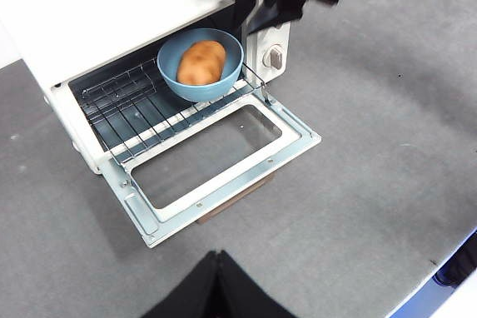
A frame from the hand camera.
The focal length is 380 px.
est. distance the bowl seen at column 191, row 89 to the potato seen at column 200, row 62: 4.3 cm
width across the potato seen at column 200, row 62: 6.4 cm
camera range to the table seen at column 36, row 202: 57.2 cm
